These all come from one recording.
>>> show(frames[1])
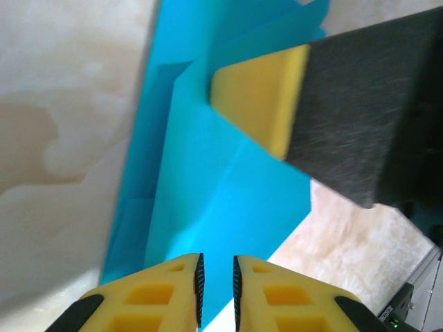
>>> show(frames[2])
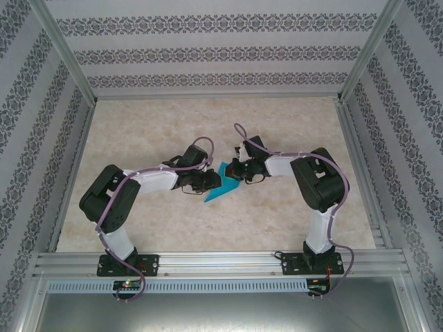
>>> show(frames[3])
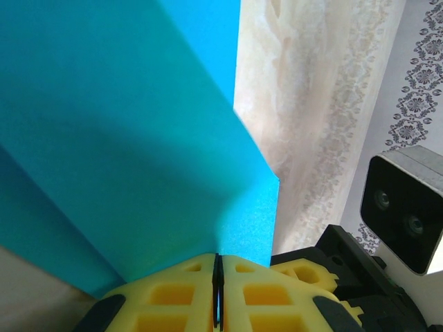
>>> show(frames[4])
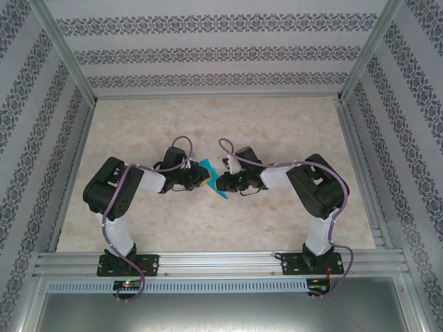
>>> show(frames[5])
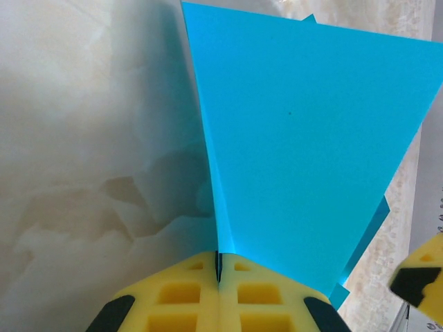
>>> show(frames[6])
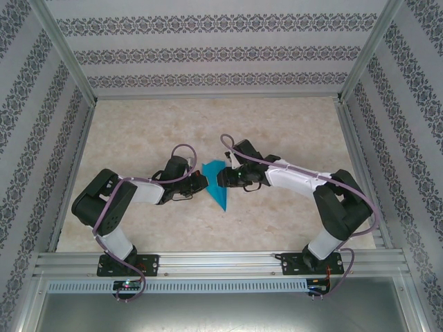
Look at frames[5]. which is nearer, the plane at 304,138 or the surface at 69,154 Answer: the surface at 69,154
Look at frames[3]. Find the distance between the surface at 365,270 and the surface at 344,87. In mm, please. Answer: 179 millimeters
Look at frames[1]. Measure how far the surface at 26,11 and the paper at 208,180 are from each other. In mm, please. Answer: 83 millimeters
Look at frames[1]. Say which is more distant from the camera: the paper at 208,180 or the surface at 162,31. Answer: the paper at 208,180
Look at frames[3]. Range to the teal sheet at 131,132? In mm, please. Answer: 61 millimeters
